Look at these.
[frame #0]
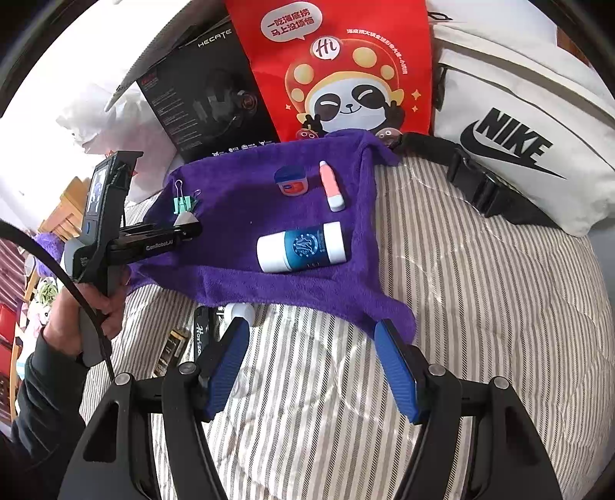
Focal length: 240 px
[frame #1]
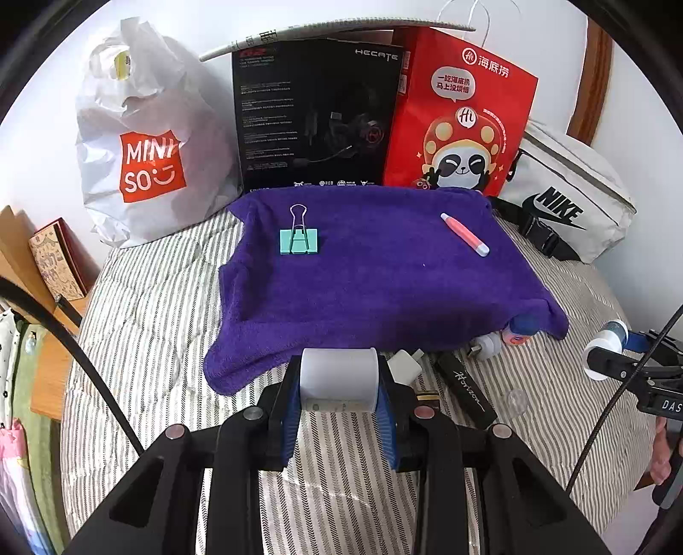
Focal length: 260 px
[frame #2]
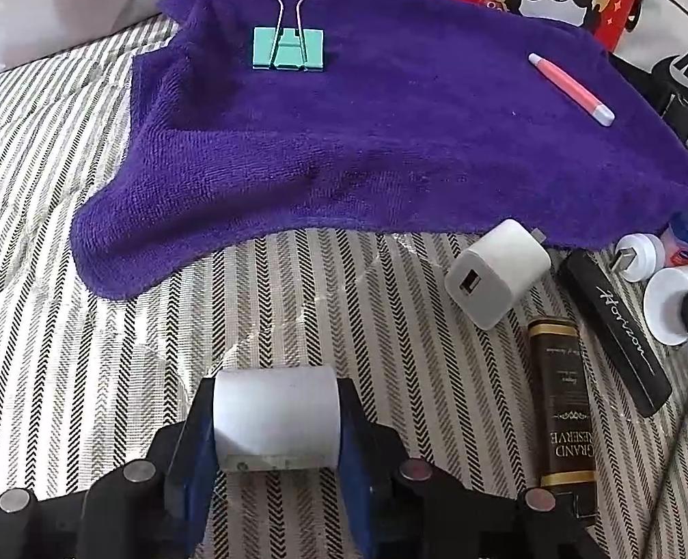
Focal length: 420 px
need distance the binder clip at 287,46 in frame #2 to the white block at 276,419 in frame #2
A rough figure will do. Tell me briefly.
About 208 mm, straight-line.
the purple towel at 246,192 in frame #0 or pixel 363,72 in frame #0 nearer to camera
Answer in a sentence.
Pixel 363,72 in frame #0 is nearer the lens.
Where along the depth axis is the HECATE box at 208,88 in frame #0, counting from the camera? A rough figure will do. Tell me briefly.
Estimated at 260 mm.
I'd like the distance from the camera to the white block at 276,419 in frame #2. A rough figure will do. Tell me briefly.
Maybe 98 mm.
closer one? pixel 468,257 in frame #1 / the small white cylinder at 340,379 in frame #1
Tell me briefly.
The small white cylinder at 340,379 in frame #1, it seems.
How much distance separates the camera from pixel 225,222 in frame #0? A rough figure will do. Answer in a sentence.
The depth is 287 mm.
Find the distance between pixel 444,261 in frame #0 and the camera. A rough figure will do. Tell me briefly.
Approximately 195 mm.
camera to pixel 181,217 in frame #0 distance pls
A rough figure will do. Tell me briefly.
About 278 mm from the camera.
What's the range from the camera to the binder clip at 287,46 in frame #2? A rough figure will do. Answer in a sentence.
The camera is 217 mm from the binder clip at 287,46 in frame #2.
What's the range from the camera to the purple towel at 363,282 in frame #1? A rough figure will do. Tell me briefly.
Roughly 266 mm from the viewpoint.
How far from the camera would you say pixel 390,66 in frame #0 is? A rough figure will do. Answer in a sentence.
It's roughly 198 mm from the lens.
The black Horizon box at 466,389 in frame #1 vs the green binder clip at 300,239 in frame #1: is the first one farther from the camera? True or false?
False.
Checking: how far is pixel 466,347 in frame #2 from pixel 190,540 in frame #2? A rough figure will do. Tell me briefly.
112 mm or so.
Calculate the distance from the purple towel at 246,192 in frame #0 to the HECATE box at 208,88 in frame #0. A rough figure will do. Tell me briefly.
Approximately 184 mm.
